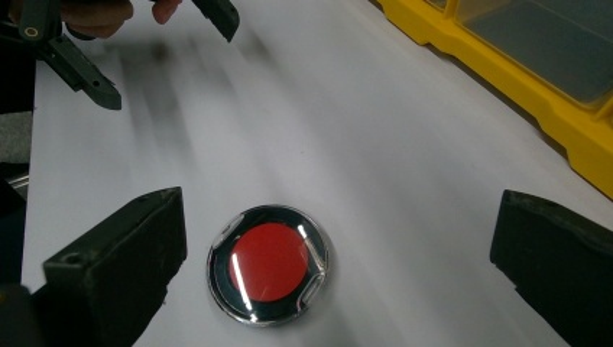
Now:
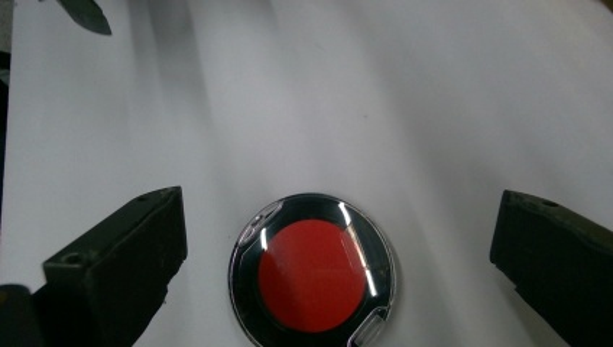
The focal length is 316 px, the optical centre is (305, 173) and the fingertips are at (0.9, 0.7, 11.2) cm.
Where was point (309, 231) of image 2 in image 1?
[266, 232]
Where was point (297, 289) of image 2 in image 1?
[257, 274]
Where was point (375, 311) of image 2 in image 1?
[314, 279]
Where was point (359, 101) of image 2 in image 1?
[297, 143]
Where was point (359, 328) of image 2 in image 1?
[304, 292]
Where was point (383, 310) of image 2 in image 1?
[320, 277]
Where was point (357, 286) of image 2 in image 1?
[302, 266]
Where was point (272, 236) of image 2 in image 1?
[238, 239]
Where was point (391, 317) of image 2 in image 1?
[327, 283]
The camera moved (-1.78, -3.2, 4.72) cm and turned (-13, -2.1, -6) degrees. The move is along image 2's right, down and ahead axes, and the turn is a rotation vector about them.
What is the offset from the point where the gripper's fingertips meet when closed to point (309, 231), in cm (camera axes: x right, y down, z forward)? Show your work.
Match in image 1: (266, 232)
Lens distortion: small
Without the rotation = (266, 232) rotated by (13, 2.1, 6) degrees = (276, 156)
Shift in y = 156 - 231 = -75 px
Pixels from centre = 156 - 173 = -17 px
Depth = (focal length * move down - pixels from centre * move ahead) / shift = (316 * (-3.2) - (-17) * 4.72) / (-75) = (-1011.2 - (-80.24)) / (-75) = -930.96 / (-75) = 12.4 cm
Right of the camera = (x - centre x) * depth / focal length = (309 - 305) * 12.4 / 316 = 0.2 cm
Down from the camera = (y - centre y) * depth / focal length = (231 - 173) * 12.4 / 316 = 2.3 cm
Offset = (right, down, depth) - fingertips = (0.2, 2.3, 12.4) - (0.9, 0.7, 11.2) = (-0.7, 1.6, 1.2) cm
If I closed now, would that point be between the fingertips? no
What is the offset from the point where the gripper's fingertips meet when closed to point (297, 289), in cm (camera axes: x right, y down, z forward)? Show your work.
Match in image 1: (257, 274)
Lens distortion: small
Without the rotation = (257, 274) rotated by (13, 2.1, 6) degrees = (264, 194)
Shift in y = 194 - 289 = -95 px
Pixels from centre = 194 - 173 = 21 px
Depth = (focal length * move down - pixels from centre * move ahead) / shift = (316 * (-3.2) - 21 * 4.72) / (-95) = (-1011.2 - 99.12) / (-95) = -1110.32 / (-95) = 11.7 cm
Right of the camera = (x - centre x) * depth / focal length = (297 - 305) * 11.7 / 316 = -0.3 cm
Down from the camera = (y - centre y) * depth / focal length = (289 - 173) * 11.7 / 316 = 4.3 cm
Offset = (right, down, depth) - fingertips = (-0.3, 4.3, 11.7) - (0.9, 0.7, 11.2) = (-1.2, 3.6, 0.5) cm
If I closed now, would that point be between the fingertips? no
